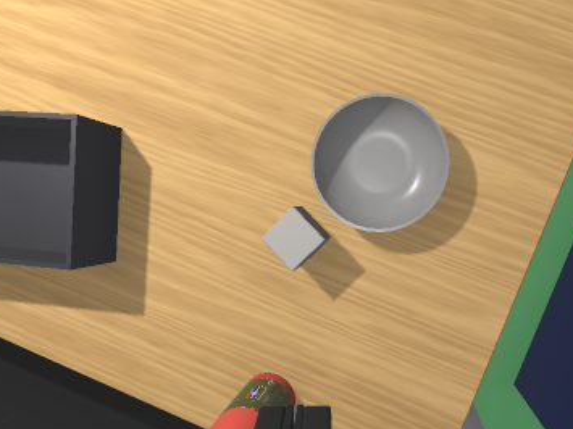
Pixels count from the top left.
In terms of depth, which comes first from the camera: the bin seen at 21,187 or the block seen at 296,237?
Answer:
the block
I wonder if the point at 489,245 is further away from the camera than the point at 223,378. Reply YES or NO.
Answer:
NO
distance from camera to the bowl seen at 380,162?
Answer:
around 42 centimeters
